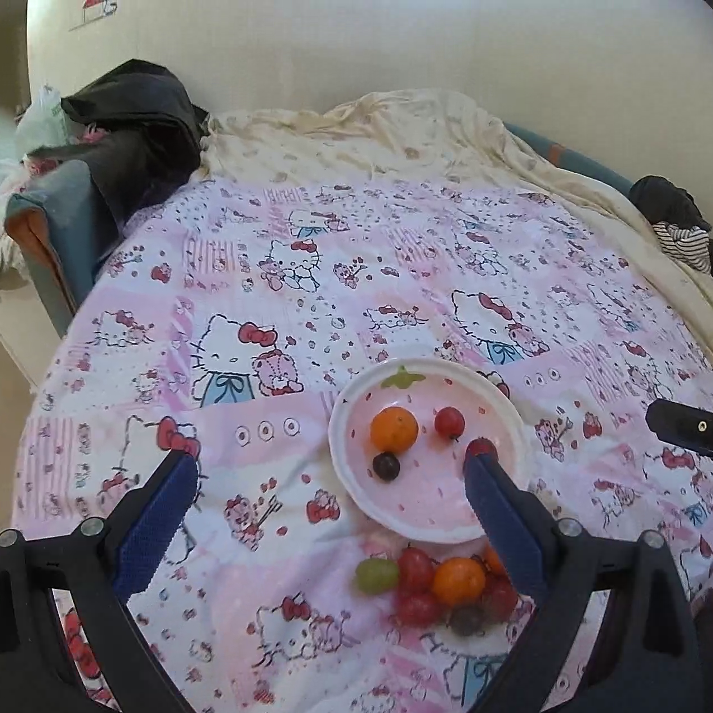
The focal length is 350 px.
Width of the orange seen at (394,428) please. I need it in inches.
1.7 inches.
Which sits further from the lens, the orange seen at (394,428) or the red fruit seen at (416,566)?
The orange.
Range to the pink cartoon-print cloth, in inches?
16.6 inches.
